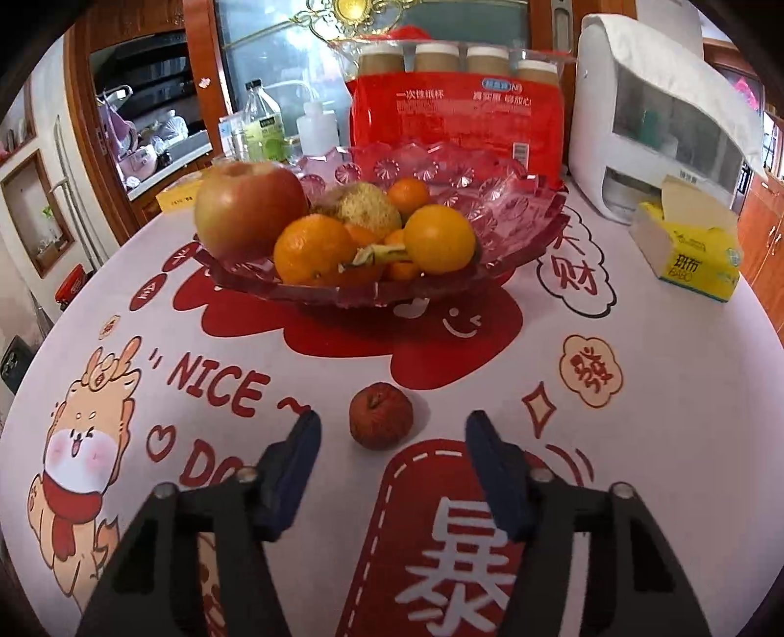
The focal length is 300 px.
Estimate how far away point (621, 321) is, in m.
0.183
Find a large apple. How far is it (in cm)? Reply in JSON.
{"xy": [248, 208], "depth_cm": 12.5}
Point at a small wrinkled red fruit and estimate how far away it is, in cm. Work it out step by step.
Pixel: (381, 415)
Endpoints: (381, 382), (381, 450)
Span in the image = 450 - 382 = 68 px
True span ≈ 3.2 cm
Depth = focal length * true span / span in the image = 300 * 3.2 / 68 = 14.1 cm
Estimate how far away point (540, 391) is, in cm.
15.5
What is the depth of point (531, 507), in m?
0.063
